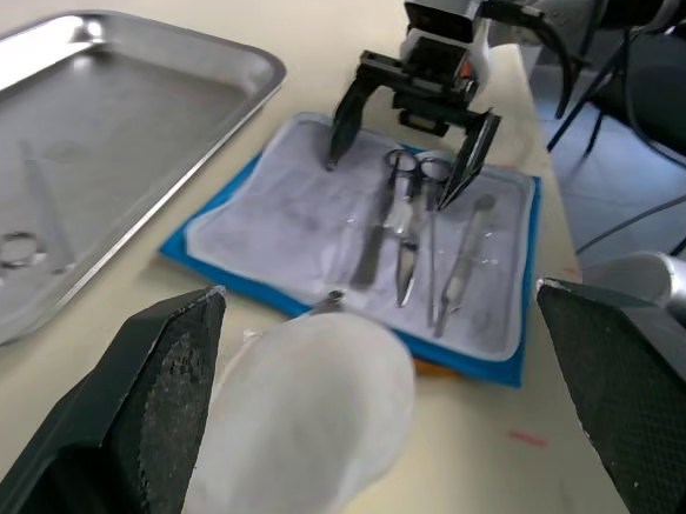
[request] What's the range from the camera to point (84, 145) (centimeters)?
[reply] 31.1 cm
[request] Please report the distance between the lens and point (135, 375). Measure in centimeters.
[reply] 6.2 cm
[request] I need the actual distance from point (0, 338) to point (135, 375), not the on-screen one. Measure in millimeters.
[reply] 182 mm
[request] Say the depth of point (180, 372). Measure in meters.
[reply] 0.075 m
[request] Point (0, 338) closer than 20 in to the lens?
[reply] Yep
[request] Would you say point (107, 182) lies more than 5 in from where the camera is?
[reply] Yep
